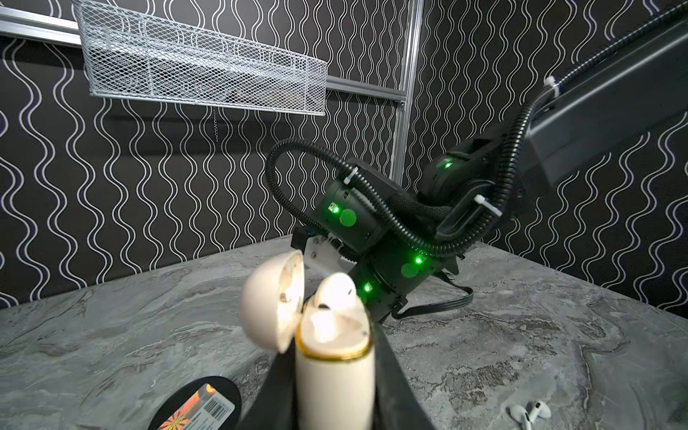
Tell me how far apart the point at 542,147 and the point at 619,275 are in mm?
645

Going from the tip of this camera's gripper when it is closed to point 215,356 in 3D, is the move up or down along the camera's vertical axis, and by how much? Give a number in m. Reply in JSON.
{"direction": "down", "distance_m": 0.142}

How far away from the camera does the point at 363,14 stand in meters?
0.74

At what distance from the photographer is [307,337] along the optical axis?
0.07 m

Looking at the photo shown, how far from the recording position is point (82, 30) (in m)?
0.31

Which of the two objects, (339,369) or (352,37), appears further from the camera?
(352,37)

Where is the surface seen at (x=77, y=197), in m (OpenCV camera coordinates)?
(-0.466, -0.009, 0.429)

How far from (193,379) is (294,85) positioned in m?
0.48

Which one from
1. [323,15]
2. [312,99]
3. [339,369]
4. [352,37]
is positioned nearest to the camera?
[339,369]

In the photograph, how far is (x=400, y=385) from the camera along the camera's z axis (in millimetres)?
65

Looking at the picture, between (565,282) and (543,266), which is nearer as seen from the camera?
(565,282)

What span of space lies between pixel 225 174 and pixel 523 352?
2.156ft

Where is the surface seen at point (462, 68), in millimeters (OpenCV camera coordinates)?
(389, -395, 754)

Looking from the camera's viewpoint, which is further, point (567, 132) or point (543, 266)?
point (543, 266)

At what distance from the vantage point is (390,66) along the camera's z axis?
2.816 ft

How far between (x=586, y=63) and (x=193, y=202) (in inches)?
25.19

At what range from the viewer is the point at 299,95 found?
511 mm

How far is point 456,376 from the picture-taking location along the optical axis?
12.62 inches

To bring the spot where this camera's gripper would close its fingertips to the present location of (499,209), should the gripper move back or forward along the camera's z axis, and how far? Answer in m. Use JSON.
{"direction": "forward", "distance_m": 0.064}

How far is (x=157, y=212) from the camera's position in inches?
20.14

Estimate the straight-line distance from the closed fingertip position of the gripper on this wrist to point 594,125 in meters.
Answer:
0.21

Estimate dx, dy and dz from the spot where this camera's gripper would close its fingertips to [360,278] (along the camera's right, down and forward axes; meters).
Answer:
(0.019, 0.012, 0.120)

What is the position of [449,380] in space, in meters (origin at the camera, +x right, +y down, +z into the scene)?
(0.145, 0.216, 0.314)

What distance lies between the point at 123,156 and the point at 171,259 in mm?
225

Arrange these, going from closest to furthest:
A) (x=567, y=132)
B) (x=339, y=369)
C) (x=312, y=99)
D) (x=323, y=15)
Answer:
(x=339, y=369) < (x=567, y=132) < (x=312, y=99) < (x=323, y=15)

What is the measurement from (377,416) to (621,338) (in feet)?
1.93

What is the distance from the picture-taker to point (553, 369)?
33.8cm
